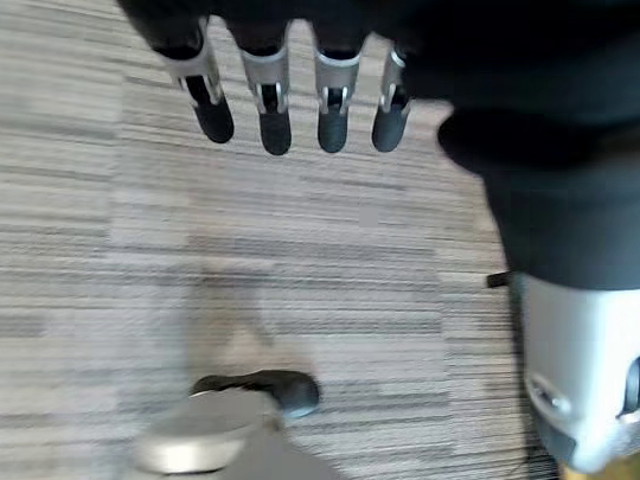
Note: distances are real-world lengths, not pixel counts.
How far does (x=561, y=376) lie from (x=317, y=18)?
0.185 m

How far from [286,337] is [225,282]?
0.137 metres

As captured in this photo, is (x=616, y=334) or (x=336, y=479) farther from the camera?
(x=336, y=479)

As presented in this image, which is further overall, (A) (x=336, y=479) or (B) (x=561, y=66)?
(A) (x=336, y=479)

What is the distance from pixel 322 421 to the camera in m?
0.595

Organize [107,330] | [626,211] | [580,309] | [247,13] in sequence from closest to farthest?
[247,13] < [626,211] < [580,309] < [107,330]

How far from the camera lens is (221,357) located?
579 mm

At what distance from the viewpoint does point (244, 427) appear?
26.7 cm

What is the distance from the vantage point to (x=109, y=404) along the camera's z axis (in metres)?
0.525

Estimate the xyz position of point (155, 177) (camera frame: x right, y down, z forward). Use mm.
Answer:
(-278, -105, 630)

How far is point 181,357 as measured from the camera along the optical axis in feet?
1.853

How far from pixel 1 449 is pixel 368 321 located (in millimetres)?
573

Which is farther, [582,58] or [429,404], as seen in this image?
[429,404]

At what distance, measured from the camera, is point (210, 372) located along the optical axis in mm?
569

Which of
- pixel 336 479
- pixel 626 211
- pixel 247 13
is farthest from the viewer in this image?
pixel 336 479

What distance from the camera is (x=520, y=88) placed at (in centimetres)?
9.3

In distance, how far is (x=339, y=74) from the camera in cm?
14.0

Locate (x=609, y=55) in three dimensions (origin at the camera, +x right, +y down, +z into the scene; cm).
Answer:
(5.8, -3.7, 7.9)

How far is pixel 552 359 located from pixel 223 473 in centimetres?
18.8

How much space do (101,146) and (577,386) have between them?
697mm

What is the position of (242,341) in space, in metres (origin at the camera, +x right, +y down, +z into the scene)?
(-0.128, 0.167, 0.594)

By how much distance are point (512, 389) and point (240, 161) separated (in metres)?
0.675

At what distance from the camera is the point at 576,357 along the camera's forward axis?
16.3 centimetres
